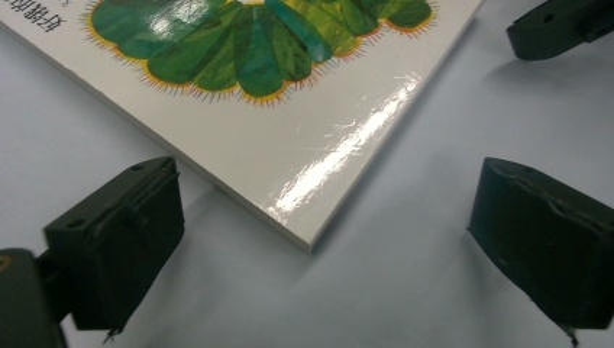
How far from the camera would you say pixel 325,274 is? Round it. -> ~10 cm
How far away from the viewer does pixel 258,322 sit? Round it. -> ~9 cm
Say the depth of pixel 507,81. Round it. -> ~12 cm
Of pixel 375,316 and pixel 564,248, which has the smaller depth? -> pixel 564,248
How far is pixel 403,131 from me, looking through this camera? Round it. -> ~12 cm
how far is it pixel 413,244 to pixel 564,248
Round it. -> ~4 cm
